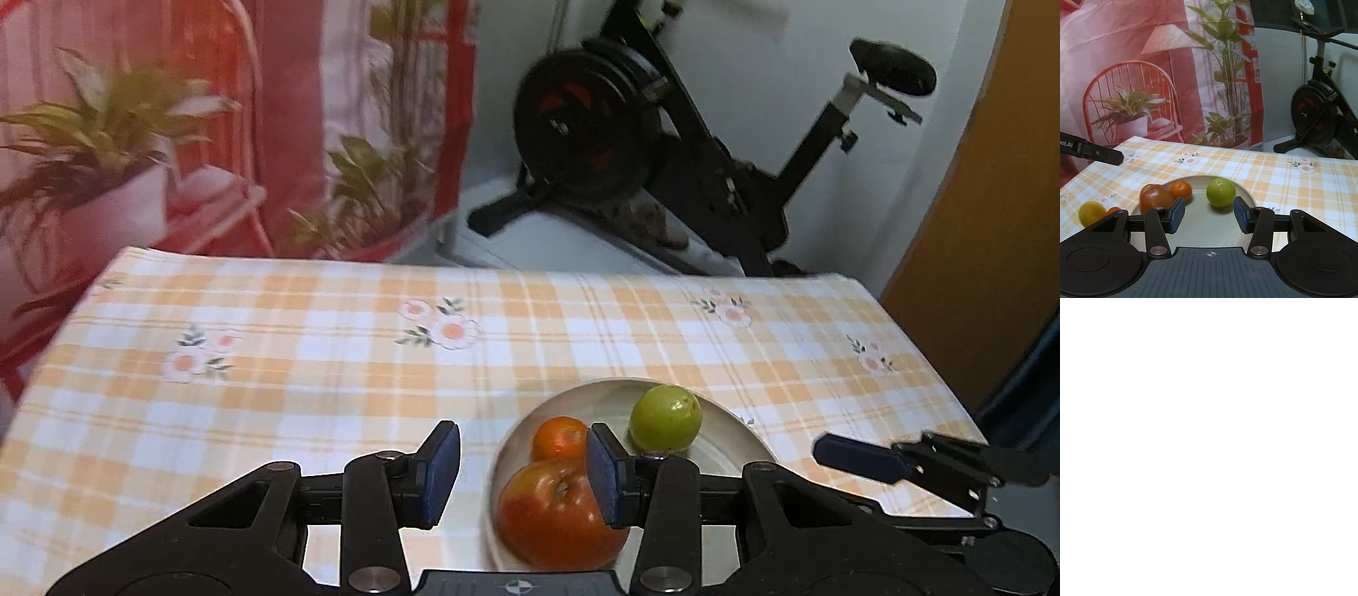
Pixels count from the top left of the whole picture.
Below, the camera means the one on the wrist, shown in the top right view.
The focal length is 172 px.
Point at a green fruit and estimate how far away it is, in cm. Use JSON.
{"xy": [1221, 192], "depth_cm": 24.8}
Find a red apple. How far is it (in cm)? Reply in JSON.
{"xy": [1155, 197], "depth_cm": 23.2}
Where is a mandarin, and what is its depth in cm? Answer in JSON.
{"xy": [1181, 190], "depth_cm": 27.9}
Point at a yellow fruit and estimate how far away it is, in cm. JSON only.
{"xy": [1091, 212], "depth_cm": 23.0}
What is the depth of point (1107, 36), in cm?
44.8
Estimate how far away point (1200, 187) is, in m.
0.306
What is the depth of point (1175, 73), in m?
0.661
